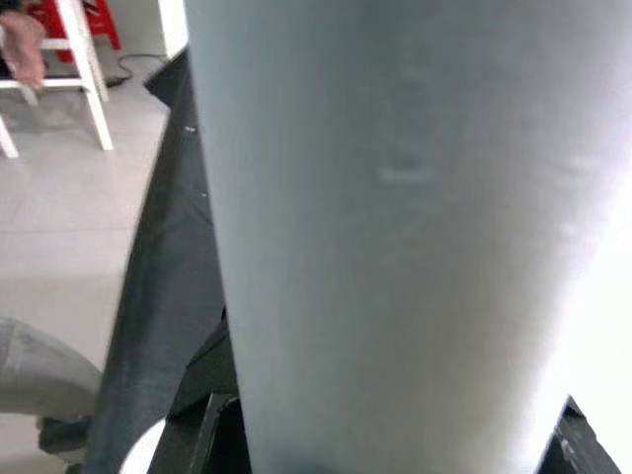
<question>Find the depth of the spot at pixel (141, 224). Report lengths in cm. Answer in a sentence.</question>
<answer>Along the camera's viewing axis, the spot at pixel (141, 224) is 30.3 cm out.</answer>
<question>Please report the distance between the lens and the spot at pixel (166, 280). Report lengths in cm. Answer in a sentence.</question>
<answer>The distance between the lens and the spot at pixel (166, 280) is 27.1 cm.</answer>
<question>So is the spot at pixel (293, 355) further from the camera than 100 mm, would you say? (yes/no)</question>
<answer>No.</answer>
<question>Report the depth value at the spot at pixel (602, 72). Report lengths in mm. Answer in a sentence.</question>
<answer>From where the picture was taken, the spot at pixel (602, 72) is about 40 mm away.</answer>
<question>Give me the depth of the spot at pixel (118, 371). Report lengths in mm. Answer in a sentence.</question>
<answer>The distance from the camera to the spot at pixel (118, 371) is 227 mm.</answer>
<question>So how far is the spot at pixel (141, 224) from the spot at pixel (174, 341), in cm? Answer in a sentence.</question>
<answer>Between the spot at pixel (141, 224) and the spot at pixel (174, 341), the distance is 10.5 cm.</answer>
